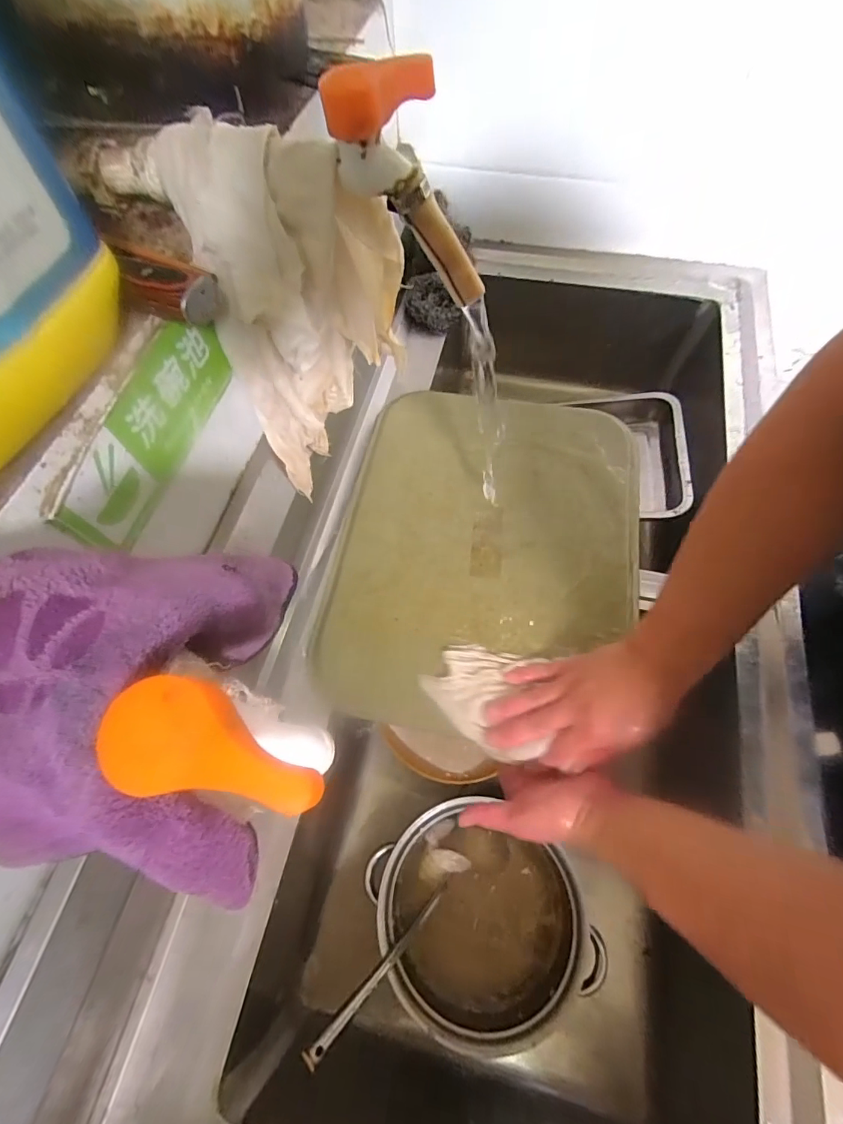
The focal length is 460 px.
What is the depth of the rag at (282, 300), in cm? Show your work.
Endpoints: (171, 123), (310, 495)
Actual span ≈ 33.1 cm
Span in the image = √((310 − 171)² + (495 − 123)²) = 397 px
Distance from the camera = focal length × actual span / span in the image = 460 × 33.1 / 397 = 38.4 cm
